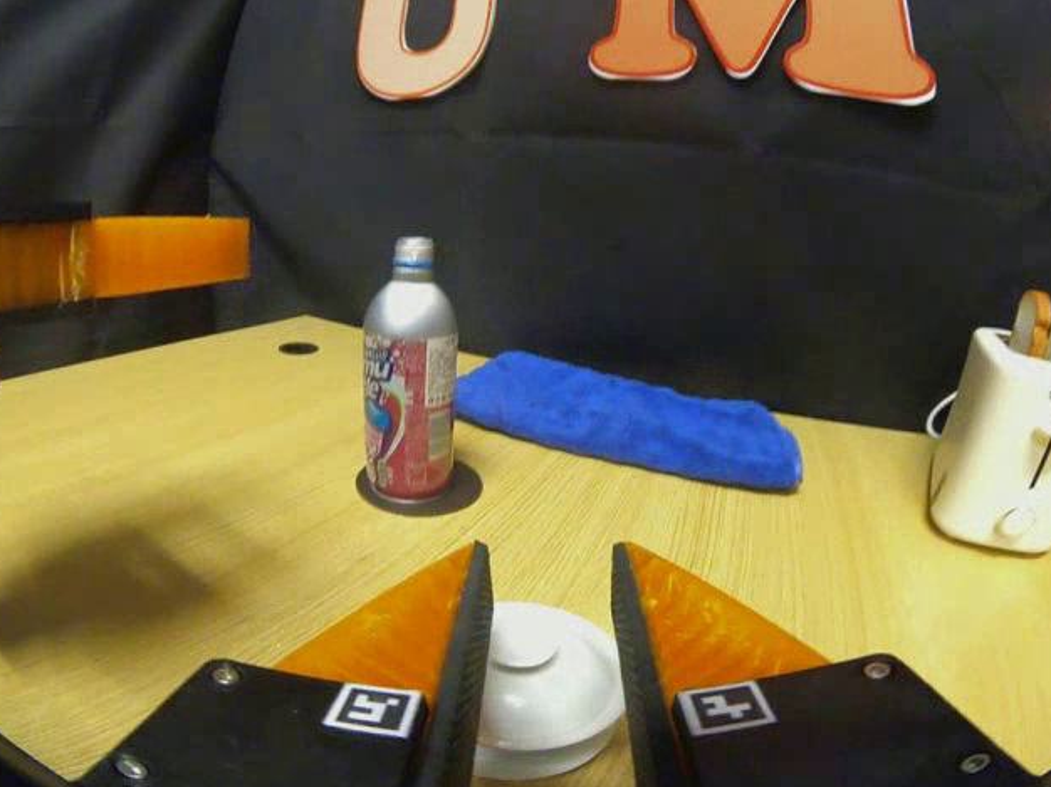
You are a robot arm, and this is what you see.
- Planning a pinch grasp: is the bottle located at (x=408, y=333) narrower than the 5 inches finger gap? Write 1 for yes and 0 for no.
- 1
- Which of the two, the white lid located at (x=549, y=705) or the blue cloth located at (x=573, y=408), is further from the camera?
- the blue cloth
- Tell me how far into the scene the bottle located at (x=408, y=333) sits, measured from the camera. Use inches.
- 12.6 inches
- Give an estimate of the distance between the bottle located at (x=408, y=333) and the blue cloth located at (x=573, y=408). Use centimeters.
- 23.9 centimeters
